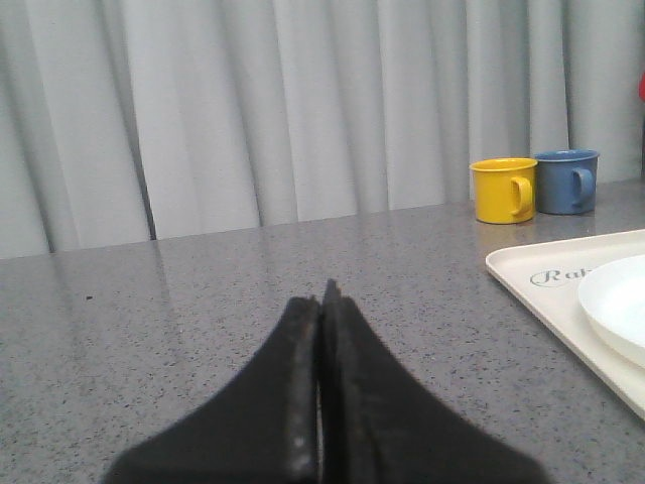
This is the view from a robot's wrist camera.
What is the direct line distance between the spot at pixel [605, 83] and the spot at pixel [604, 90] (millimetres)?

10

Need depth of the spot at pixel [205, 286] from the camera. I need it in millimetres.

516

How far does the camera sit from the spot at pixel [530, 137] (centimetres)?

72.0

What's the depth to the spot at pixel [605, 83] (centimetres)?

69.7

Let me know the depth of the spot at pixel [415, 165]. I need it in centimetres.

71.5

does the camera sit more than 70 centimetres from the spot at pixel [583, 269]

No.

